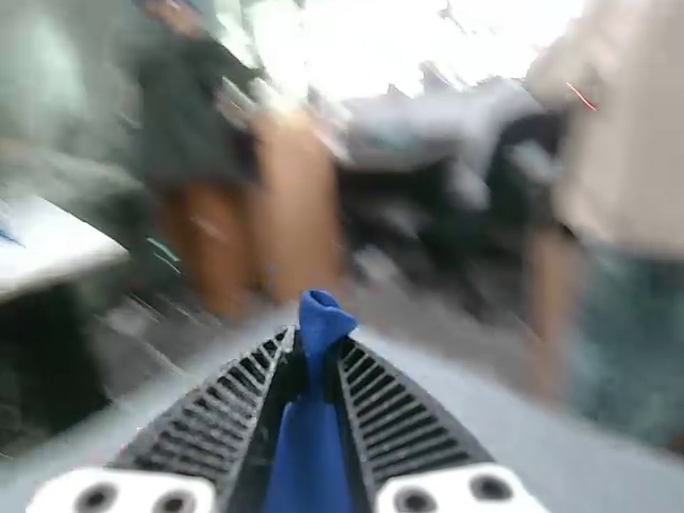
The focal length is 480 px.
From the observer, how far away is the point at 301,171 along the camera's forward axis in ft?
7.280

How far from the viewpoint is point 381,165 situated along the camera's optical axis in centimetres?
237.7

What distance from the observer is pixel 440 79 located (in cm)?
218.6

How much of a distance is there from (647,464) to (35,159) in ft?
7.751

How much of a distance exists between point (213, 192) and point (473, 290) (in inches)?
48.44

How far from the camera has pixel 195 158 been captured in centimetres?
199.1

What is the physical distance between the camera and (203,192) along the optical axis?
80.45 inches

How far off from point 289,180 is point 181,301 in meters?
0.841

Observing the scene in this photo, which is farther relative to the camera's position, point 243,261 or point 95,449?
point 243,261

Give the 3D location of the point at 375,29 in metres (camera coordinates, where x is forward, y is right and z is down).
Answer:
(2.540, 0.205, -1.157)

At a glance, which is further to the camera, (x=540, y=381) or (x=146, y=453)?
(x=540, y=381)

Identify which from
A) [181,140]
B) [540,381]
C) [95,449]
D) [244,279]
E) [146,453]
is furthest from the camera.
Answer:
[244,279]

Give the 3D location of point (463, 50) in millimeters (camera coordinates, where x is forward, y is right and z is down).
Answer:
(2250, 586, -926)

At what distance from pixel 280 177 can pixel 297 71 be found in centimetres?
95.6

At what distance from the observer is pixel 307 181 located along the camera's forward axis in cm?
224.9

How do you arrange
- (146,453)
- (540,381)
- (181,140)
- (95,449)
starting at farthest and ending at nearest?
1. (181,140)
2. (540,381)
3. (95,449)
4. (146,453)

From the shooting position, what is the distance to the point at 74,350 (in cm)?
146.4

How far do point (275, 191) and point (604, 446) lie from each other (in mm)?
1816

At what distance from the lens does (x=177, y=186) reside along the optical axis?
2.055 meters

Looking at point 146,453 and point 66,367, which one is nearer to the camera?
point 146,453

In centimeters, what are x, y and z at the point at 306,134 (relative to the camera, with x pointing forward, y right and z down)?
(218.4, -13.5, -52.8)

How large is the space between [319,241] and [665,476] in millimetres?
1988

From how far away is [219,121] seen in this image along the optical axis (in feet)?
6.517
